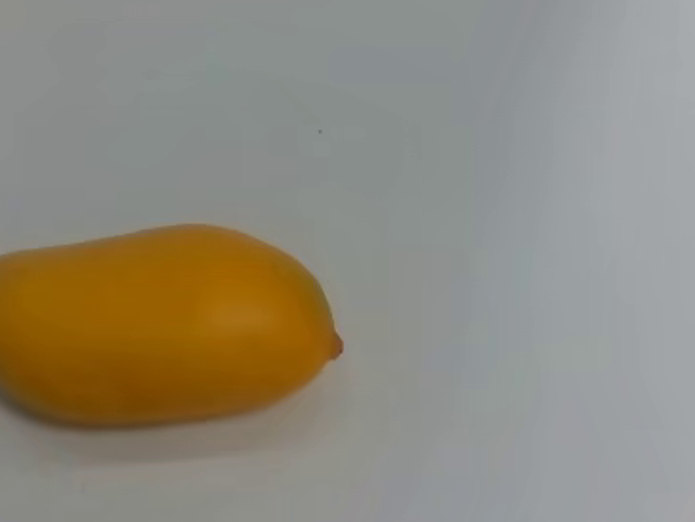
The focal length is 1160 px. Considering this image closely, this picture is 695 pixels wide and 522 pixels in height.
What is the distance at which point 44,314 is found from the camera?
376 millimetres

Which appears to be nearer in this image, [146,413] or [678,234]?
[146,413]

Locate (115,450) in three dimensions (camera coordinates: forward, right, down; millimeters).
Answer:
(400, -79, 65)

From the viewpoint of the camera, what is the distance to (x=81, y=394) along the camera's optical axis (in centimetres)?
37.8

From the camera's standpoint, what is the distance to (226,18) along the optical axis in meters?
0.52

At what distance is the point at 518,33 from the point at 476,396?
0.19 metres

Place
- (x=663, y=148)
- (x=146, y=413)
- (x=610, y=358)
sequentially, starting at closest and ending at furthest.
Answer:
(x=146, y=413), (x=610, y=358), (x=663, y=148)

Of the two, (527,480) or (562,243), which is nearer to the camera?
(527,480)

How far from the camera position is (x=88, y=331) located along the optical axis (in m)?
0.37

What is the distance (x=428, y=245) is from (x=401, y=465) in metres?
0.09

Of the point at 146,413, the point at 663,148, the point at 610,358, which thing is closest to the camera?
the point at 146,413

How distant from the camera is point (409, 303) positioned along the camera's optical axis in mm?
442

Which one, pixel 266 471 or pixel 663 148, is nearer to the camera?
pixel 266 471

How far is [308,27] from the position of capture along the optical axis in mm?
520

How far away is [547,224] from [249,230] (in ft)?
0.39

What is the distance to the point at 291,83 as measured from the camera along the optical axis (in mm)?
500

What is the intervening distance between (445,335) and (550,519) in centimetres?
7.7

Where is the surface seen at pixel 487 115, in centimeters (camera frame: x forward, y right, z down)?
(49.7, 6.0, -6.2)

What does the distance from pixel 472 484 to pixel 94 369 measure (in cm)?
13.4

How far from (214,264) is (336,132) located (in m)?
0.12

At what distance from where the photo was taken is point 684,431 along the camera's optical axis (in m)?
0.42

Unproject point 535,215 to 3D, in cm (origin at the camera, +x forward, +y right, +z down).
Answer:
(46.9, 7.6, -1.9)

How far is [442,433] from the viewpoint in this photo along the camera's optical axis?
41.2 centimetres
